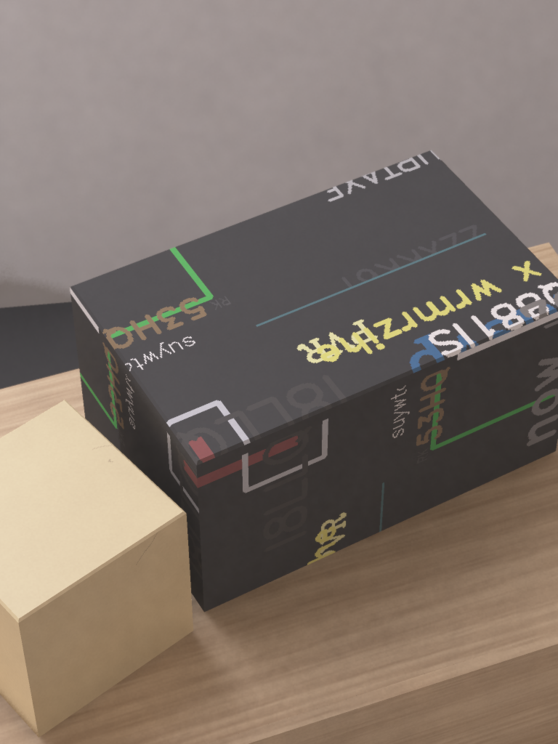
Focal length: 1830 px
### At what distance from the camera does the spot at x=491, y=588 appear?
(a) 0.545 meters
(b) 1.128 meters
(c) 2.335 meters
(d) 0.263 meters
(a) 0.545 meters

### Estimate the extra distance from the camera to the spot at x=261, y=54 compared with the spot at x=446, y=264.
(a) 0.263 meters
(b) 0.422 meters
(b) 0.422 meters

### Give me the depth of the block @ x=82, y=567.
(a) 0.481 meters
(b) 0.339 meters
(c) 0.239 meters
(a) 0.481 meters

